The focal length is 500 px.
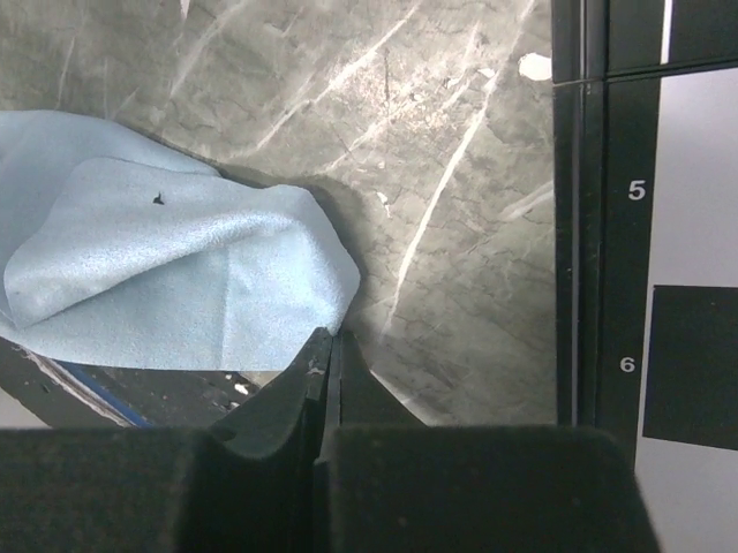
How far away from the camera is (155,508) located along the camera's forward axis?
0.030 m

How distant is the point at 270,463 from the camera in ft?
0.140

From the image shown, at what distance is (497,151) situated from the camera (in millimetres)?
112

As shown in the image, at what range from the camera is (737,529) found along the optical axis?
0.106m

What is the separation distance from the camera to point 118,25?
136 millimetres

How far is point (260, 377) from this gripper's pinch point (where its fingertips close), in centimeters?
4.2

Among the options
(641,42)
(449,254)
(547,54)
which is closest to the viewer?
(641,42)

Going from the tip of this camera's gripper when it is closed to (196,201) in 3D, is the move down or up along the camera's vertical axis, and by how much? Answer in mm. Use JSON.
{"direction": "up", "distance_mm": 38}

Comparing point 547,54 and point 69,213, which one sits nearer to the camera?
point 547,54

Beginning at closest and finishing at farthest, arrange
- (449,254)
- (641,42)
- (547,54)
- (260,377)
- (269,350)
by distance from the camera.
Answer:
(641,42)
(547,54)
(449,254)
(269,350)
(260,377)

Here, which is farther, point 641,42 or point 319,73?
point 319,73

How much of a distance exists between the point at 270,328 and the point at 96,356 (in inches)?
1.97

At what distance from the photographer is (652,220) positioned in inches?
3.42

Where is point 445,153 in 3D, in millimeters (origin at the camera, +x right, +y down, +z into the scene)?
(18, -28, 117)

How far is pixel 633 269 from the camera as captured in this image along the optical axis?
0.092 m

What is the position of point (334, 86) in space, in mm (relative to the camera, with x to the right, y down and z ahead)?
(-8, -46, 120)

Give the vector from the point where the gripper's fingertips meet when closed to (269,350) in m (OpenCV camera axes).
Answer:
(-0.019, 0.004, 0.001)

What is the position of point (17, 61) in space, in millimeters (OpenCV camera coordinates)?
(-114, -70, 156)

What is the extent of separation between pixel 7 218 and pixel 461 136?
128mm

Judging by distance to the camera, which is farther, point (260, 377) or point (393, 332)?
point (260, 377)

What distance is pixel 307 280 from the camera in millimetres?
136

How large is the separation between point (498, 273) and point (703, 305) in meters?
0.045

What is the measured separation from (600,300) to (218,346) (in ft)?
0.349

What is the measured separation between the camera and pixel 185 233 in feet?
0.403

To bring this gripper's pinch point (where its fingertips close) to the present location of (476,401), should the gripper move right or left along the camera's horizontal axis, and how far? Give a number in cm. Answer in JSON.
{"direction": "right", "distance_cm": 4.2}

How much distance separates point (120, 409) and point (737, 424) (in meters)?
0.219

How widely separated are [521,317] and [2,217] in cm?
14.7
